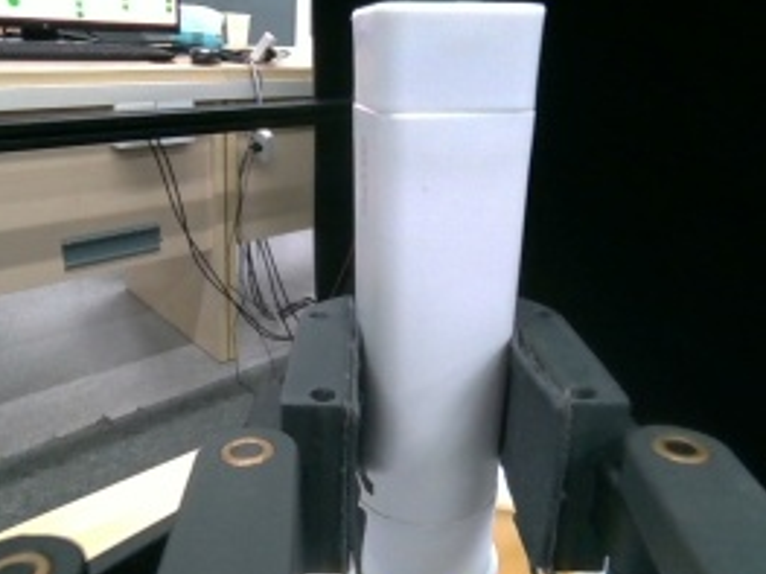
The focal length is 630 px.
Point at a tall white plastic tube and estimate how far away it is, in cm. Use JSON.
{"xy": [447, 53], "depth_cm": 7.5}
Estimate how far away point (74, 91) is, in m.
1.101
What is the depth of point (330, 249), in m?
1.390
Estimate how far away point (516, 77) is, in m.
0.077
